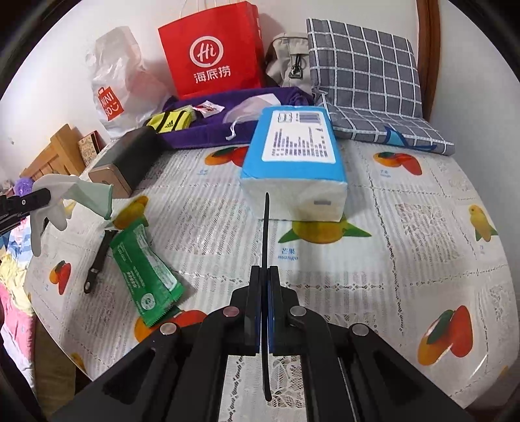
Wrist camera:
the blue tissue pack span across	0.086 meters.
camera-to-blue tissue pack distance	0.161 meters.
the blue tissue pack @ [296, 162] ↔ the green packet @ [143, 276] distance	0.181 meters.
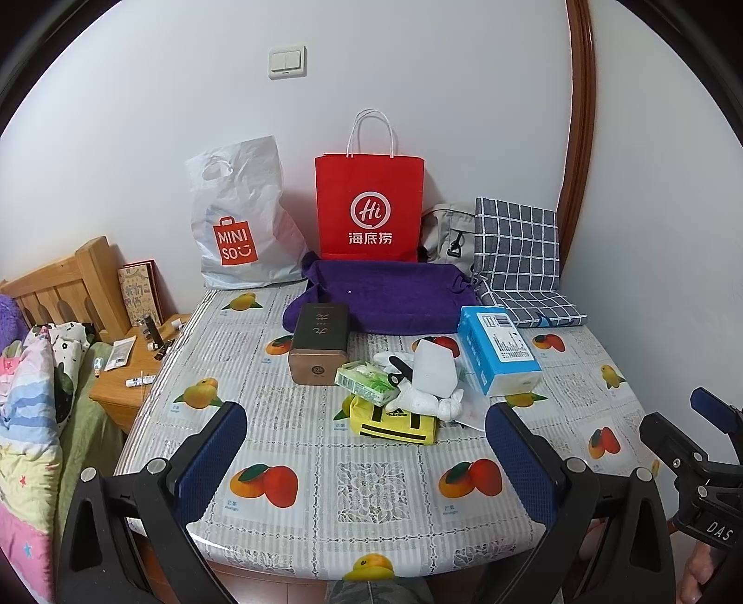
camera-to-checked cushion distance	0.593 meters.
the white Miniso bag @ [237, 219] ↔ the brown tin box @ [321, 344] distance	0.306 meters.
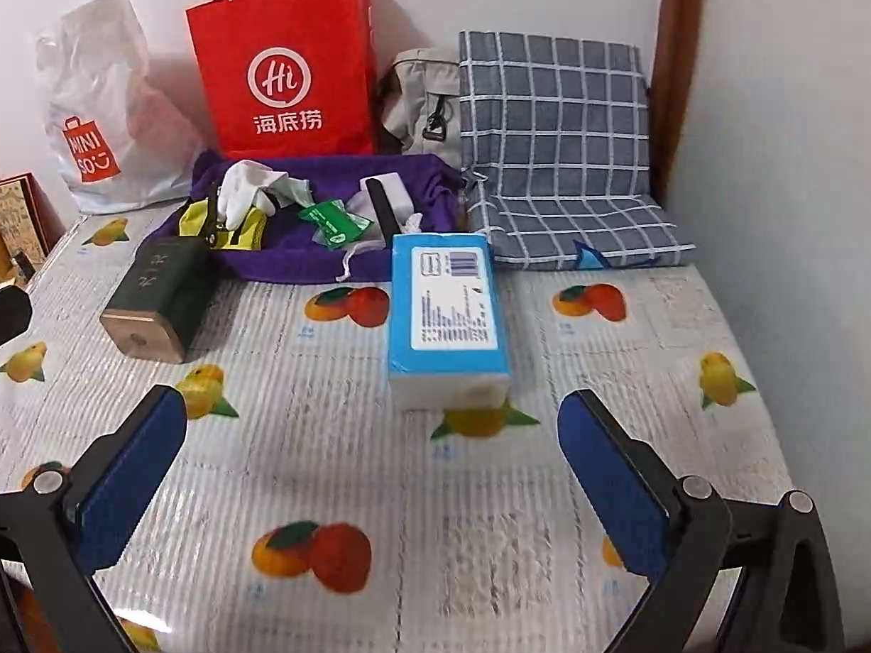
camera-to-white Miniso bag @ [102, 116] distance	0.472 meters.
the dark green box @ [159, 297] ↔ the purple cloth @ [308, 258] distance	0.154 meters.
